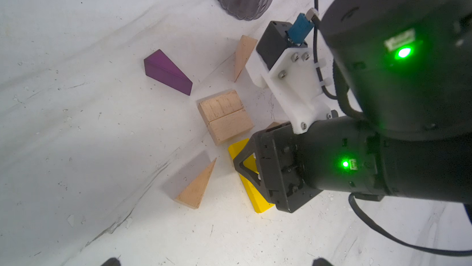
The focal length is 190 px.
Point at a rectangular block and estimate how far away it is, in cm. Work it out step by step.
Pixel: (233, 124)
Endpoints: (210, 135), (248, 117)
Apparent size = √((248 − 210)² + (135 − 117)²) = 42 px
True size ≈ 6.0 cm
Distance = focal length × true size / apparent size = 190 × 6.0 / 42 = 27.1 cm
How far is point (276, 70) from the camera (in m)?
0.164
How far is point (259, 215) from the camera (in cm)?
25.1
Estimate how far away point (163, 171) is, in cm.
23.2
